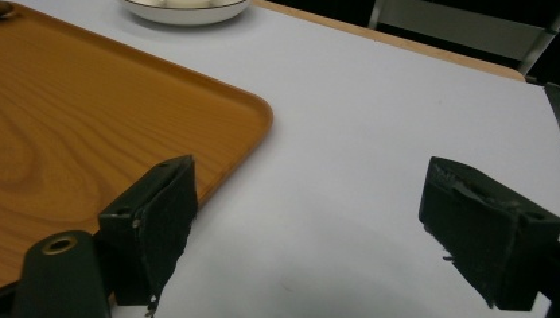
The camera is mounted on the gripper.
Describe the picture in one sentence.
Two dark gripper fingers reach over a table with a wood-grain tray on the left and part of a rimmed dish at the top.
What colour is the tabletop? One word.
White
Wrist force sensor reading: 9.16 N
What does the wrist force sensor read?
The wrist force sensor reads 9.16 N.
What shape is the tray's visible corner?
Smoothly rounded
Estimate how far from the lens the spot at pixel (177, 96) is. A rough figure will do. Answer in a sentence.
It's 250 millimetres away.
